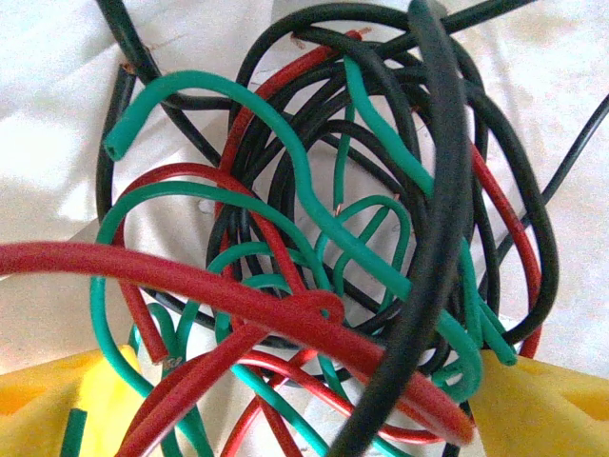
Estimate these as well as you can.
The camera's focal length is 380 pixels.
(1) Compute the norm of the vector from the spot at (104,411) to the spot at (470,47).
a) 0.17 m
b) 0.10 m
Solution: a
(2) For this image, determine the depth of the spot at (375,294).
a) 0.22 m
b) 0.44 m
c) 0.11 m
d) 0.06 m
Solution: c
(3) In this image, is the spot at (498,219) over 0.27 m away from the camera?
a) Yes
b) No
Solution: b
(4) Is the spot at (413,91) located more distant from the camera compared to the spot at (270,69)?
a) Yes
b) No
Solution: b
